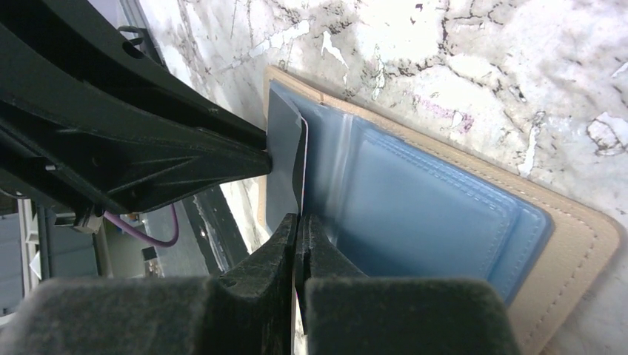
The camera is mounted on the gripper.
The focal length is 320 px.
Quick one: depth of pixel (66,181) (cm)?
14.4 cm
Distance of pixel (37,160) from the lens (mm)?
134 mm
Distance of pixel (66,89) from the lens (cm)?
11.5 cm
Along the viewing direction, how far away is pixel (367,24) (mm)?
115 mm
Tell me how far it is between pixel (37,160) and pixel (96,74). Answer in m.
0.044 m
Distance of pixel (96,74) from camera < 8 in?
yes
